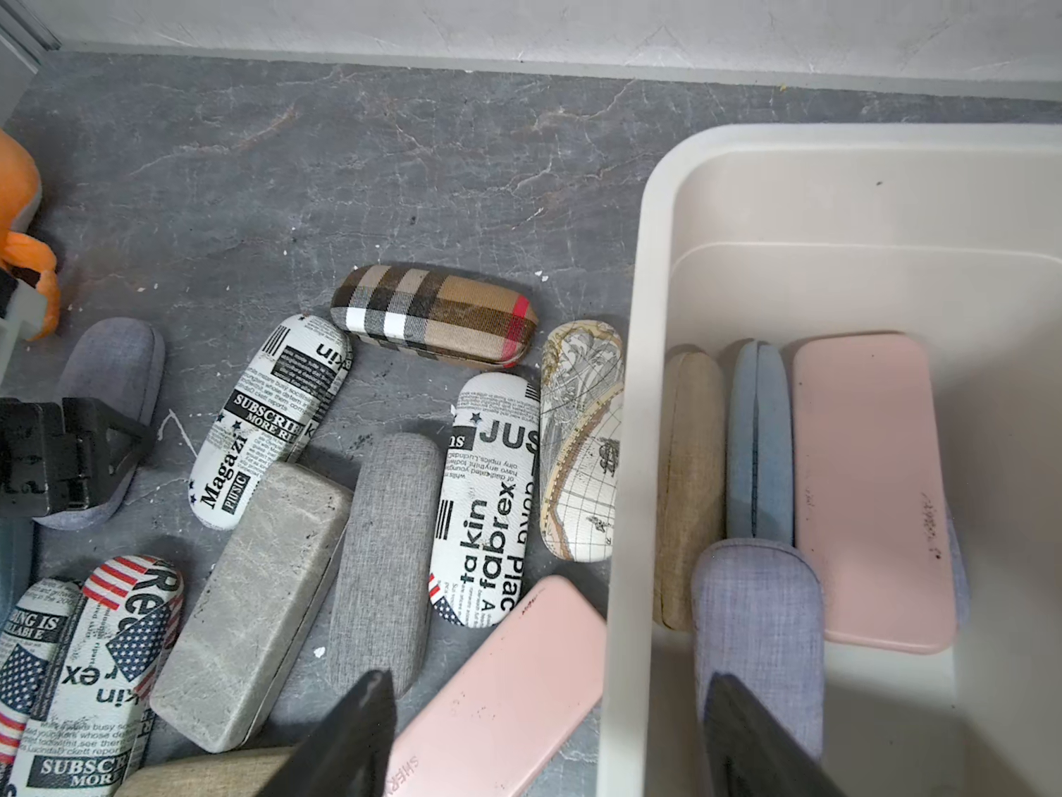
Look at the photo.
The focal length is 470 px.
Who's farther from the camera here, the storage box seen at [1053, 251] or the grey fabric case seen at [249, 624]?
grey fabric case

